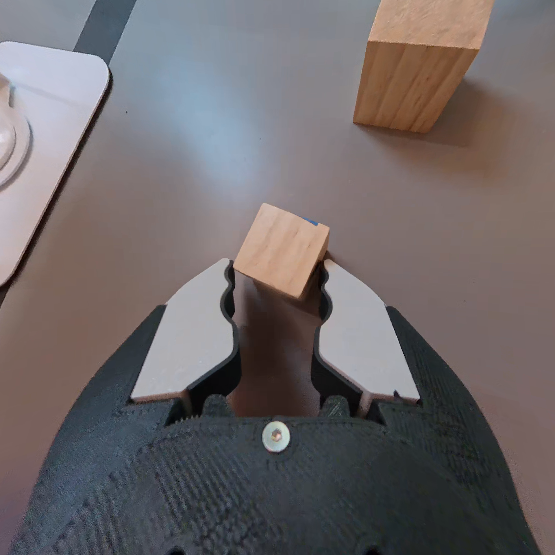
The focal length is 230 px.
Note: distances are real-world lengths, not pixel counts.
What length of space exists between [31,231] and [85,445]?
0.731 feet

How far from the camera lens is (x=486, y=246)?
13.8cm

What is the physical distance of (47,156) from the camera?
0.660 ft

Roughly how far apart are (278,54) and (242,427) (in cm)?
24.9

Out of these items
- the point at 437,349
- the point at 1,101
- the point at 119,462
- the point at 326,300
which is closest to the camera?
the point at 119,462

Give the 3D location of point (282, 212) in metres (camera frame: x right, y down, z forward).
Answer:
(0.003, -0.034, 0.121)

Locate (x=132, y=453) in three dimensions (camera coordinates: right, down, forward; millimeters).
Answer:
(-30, 36, 47)

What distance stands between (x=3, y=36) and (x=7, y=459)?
400 mm

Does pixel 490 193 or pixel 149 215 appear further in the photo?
pixel 149 215

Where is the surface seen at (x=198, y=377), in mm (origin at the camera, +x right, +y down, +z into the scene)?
(-22, 28, 65)

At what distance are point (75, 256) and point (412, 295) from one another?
24.6cm

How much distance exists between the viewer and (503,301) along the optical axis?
13.2 centimetres

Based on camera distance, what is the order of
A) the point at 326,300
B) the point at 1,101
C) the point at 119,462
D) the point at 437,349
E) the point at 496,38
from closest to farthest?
1. the point at 119,462
2. the point at 326,300
3. the point at 437,349
4. the point at 496,38
5. the point at 1,101

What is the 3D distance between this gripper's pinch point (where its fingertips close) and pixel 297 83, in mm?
144

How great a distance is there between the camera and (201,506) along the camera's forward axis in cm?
4.1

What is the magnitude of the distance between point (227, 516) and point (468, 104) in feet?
0.768

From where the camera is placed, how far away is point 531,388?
0.123 metres

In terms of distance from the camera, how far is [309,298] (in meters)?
0.150

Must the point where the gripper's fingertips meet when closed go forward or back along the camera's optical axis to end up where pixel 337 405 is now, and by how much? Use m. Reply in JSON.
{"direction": "back", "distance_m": 0.086}

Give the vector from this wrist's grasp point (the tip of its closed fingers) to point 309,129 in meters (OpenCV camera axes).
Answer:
(0.023, -0.099, 0.026)

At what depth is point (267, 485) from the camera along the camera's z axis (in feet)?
0.141

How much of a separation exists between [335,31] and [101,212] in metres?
0.231

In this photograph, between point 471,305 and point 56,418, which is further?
point 56,418

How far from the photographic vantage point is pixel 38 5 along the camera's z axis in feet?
0.796

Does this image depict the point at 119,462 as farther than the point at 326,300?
No

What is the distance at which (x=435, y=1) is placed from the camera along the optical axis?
0.112m

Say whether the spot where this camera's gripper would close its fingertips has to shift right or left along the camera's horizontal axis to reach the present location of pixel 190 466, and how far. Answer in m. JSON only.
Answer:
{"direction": "left", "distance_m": 0.017}
